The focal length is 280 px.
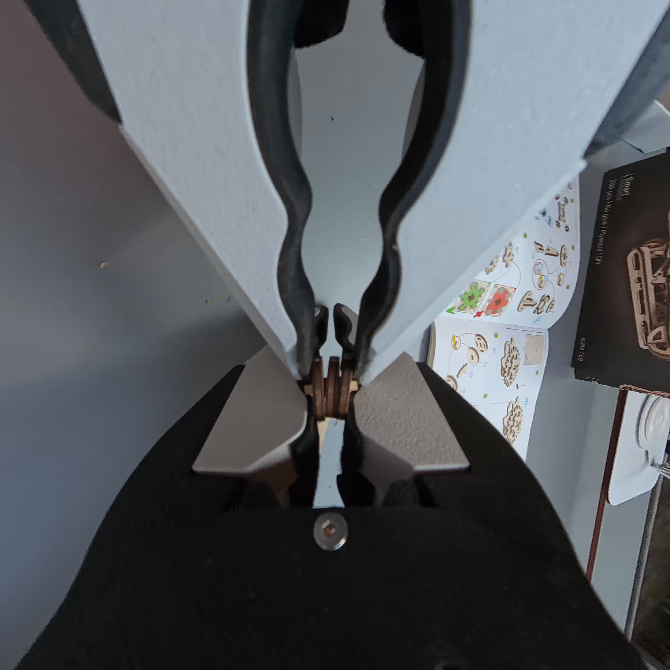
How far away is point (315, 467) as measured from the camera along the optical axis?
0.162m

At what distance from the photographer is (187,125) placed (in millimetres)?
38

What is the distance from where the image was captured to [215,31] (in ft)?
0.106

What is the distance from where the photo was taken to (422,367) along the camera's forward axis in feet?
0.311

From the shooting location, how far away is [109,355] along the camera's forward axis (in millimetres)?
118

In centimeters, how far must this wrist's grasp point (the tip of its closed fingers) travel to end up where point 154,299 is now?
8.3

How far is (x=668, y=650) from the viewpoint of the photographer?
2.970 m

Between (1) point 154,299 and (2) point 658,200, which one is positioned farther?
(2) point 658,200

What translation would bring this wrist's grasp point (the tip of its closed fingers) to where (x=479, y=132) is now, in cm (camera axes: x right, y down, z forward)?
(2.0, -1.3, -11.7)

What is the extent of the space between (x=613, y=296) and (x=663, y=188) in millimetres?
90

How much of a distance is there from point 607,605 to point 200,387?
25.37 inches

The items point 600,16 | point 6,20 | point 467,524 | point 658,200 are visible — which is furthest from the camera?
point 658,200

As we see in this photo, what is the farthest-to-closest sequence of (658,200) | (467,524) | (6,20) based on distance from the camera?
(658,200), (6,20), (467,524)

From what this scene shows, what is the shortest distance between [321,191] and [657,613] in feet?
18.341

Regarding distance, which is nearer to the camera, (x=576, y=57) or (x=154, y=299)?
(x=576, y=57)

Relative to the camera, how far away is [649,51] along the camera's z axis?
31 millimetres

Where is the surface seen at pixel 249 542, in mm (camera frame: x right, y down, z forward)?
(-15, 36, 49)

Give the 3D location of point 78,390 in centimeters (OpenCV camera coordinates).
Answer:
(-10.5, 2.3, 11.5)

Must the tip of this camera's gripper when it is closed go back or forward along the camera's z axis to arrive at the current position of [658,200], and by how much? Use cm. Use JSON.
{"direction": "forward", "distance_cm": 7.8}

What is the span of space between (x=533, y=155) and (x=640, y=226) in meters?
0.318

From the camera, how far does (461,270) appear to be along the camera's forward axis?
0.161 ft

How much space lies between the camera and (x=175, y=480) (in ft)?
0.203

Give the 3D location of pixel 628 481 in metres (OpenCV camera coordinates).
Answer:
(0.393, 0.195, 0.376)

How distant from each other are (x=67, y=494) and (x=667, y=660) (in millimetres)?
5642

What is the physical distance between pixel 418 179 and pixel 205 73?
30 millimetres

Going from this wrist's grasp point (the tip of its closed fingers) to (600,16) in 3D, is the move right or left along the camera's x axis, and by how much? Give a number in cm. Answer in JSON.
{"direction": "right", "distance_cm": 2.9}

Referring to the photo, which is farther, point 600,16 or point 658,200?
point 658,200
